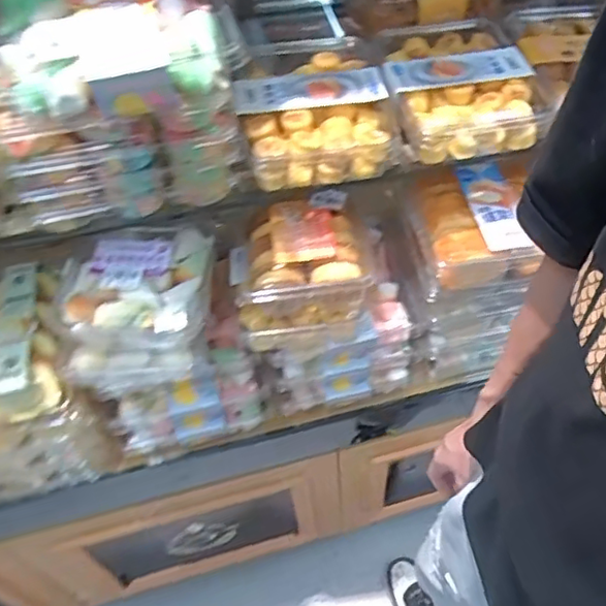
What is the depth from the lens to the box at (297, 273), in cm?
74.0
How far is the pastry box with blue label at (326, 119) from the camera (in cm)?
69.8
